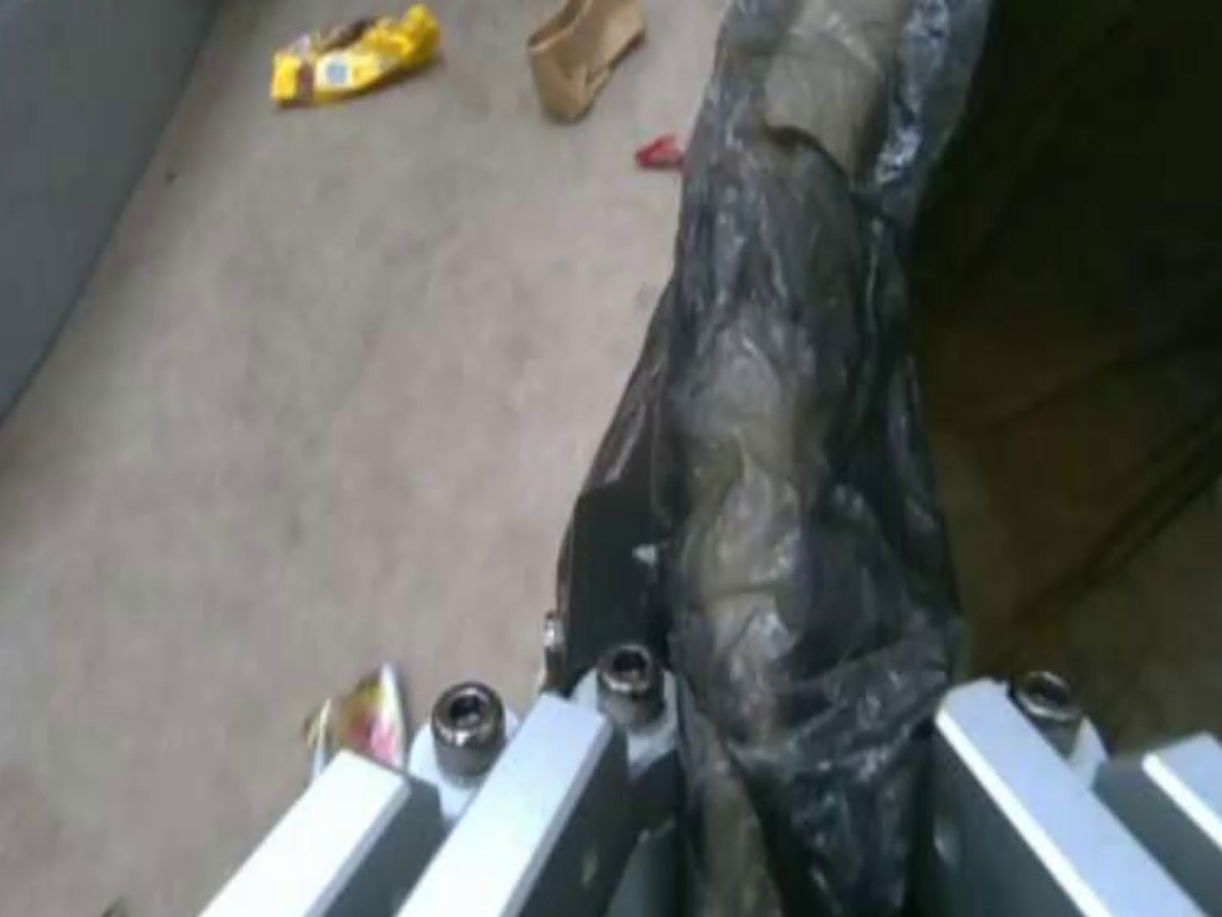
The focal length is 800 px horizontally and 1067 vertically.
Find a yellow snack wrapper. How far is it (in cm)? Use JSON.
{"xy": [330, 64], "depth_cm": 86.0}
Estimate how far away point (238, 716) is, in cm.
48.3
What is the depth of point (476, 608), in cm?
51.0
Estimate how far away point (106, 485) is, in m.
0.597
